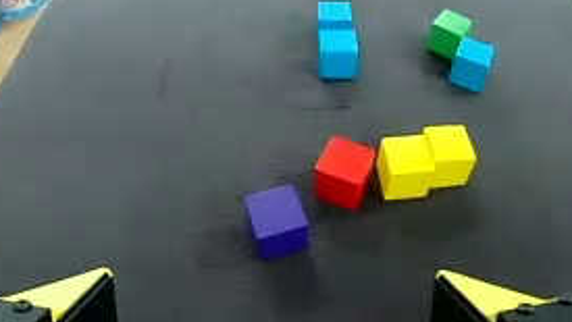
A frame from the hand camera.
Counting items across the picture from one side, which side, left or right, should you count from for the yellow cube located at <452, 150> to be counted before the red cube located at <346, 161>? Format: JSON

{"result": "right"}

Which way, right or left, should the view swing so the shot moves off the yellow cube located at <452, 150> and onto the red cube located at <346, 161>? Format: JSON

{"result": "left"}

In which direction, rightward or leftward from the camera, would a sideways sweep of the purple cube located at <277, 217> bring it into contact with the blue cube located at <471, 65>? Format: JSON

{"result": "rightward"}

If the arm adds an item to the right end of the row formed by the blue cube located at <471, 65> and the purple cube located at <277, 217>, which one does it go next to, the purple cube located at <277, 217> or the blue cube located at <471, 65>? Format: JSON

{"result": "the blue cube"}

